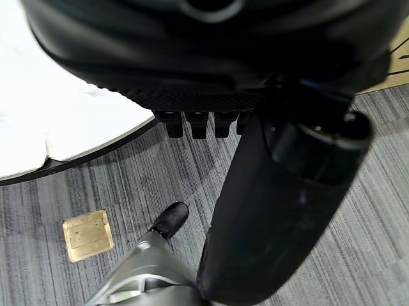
The point at <108, 195> has a depth from the camera of 0.590m.
Measured from the camera, the point at <29, 289> is 0.487m away.
The z-distance from the camera to the point at <108, 12> is 0.039m.
